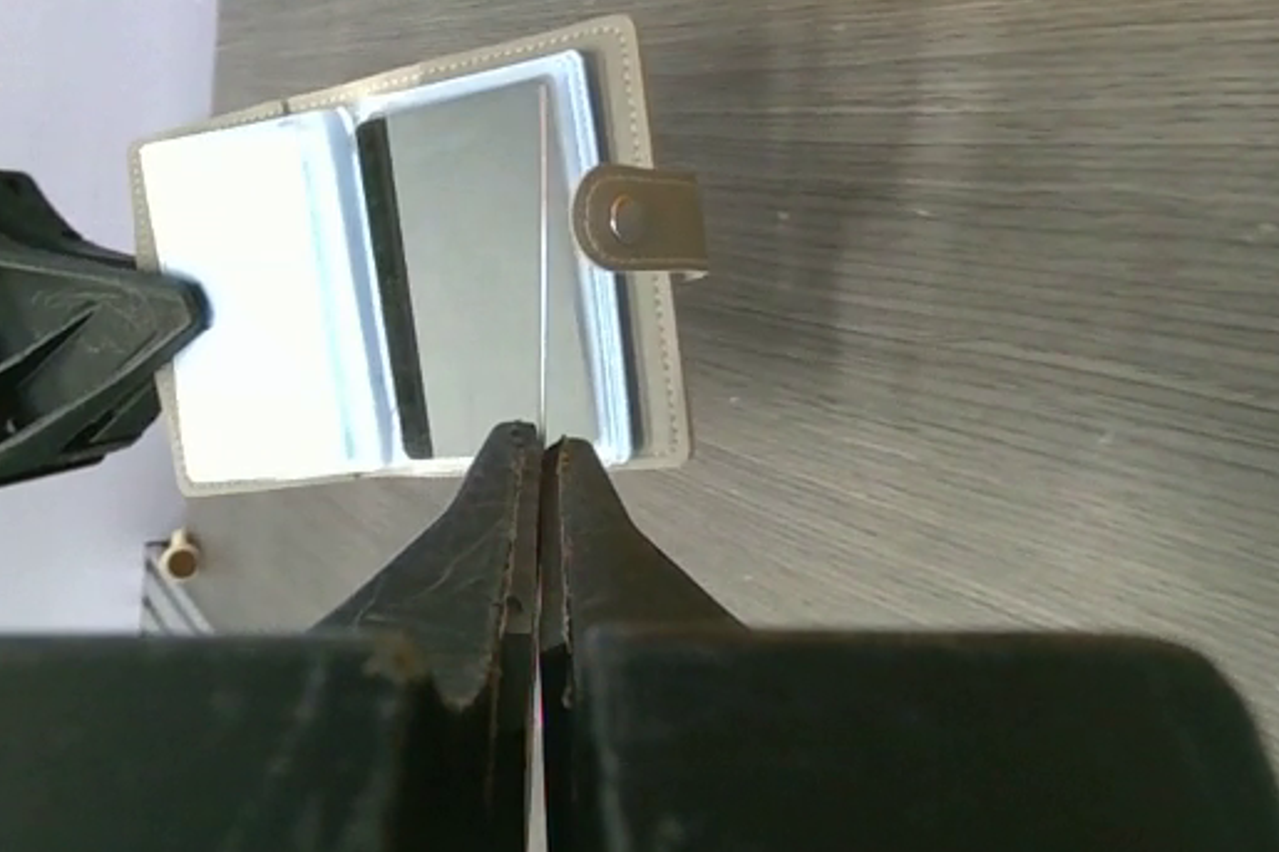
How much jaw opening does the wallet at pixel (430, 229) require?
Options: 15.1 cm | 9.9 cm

9.9 cm

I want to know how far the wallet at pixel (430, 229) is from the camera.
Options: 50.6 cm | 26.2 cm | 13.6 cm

26.2 cm

